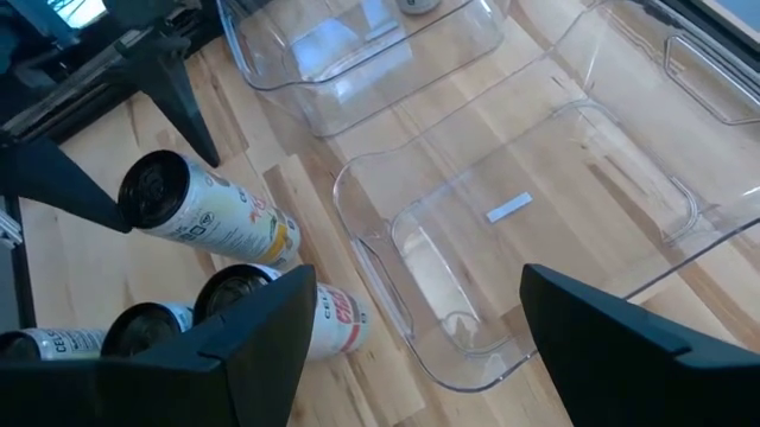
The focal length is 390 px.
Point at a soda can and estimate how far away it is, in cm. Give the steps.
Pixel: (151, 322)
Endpoints: (102, 346), (188, 305)
Span in the image = √((188 − 102)² + (346 − 305)²) = 95 px
True span ≈ 5.3 cm
Distance = focal length × true span / span in the image = 390 × 5.3 / 95 = 21.8 cm
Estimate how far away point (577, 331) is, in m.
0.08
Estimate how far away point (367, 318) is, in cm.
33.7
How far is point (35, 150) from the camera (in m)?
0.23
